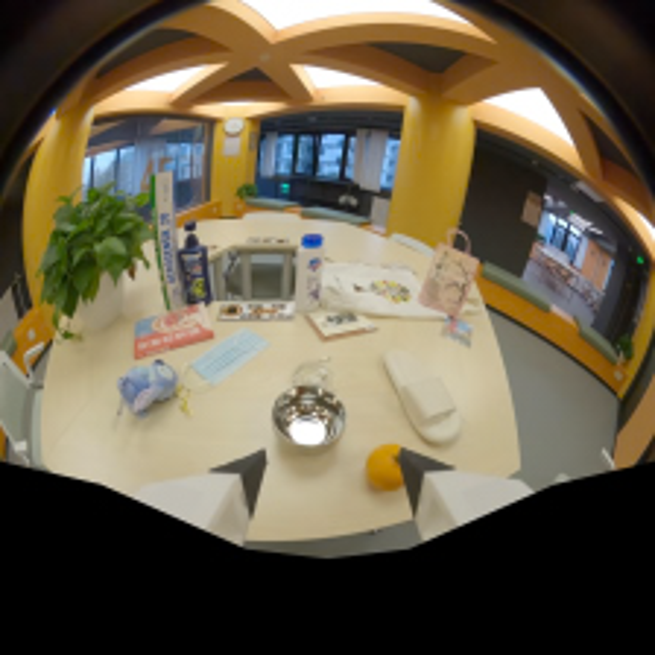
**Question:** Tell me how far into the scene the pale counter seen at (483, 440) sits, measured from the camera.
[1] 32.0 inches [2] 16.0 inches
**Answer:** [2] 16.0 inches

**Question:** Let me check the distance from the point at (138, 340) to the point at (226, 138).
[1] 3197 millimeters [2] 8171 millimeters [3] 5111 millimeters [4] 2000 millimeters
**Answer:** [3] 5111 millimeters

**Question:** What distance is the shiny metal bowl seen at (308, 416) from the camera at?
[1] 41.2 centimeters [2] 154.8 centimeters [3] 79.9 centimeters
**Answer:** [1] 41.2 centimeters

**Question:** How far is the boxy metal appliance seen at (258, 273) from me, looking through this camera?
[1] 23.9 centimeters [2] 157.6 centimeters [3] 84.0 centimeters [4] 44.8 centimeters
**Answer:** [2] 157.6 centimeters

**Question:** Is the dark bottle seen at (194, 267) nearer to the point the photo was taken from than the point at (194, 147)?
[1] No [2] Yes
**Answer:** [2] Yes

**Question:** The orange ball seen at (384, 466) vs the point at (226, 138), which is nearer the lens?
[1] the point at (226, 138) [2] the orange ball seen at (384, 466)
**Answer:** [2] the orange ball seen at (384, 466)

